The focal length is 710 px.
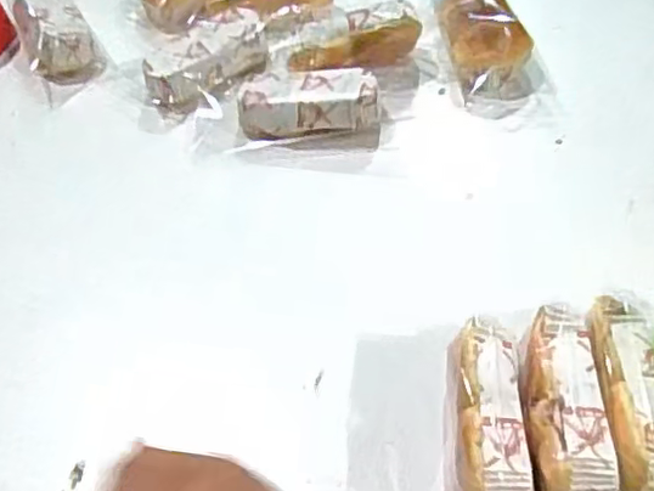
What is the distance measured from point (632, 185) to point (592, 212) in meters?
0.05

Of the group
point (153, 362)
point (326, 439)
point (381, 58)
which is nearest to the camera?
point (326, 439)

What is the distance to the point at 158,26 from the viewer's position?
84.6 cm

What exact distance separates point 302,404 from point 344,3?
0.49 m

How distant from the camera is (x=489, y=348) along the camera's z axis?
18.32 inches

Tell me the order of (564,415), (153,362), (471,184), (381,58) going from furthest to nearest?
(381,58) > (471,184) > (153,362) > (564,415)

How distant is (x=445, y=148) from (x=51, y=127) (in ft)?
1.34

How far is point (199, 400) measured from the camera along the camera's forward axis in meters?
0.54

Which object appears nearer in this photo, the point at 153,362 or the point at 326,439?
the point at 326,439

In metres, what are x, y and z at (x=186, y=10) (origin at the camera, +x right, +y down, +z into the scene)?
(-0.163, -0.273, 0.839)

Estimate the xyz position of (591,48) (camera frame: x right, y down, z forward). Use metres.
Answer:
(0.283, -0.212, 0.767)

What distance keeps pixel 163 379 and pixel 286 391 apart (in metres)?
0.10

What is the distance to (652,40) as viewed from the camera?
77.1cm

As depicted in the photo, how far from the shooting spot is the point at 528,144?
679mm

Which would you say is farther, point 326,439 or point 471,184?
point 471,184

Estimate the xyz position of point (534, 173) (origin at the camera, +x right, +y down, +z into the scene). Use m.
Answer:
(0.191, -0.066, 0.656)

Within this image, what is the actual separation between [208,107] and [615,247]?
0.42 meters

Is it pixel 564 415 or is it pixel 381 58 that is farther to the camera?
pixel 381 58

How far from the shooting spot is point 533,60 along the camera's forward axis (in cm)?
73.2

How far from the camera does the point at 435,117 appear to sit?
0.71 m

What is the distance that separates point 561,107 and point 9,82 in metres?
0.60

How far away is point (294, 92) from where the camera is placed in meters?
0.69

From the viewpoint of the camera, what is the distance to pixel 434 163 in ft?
2.22
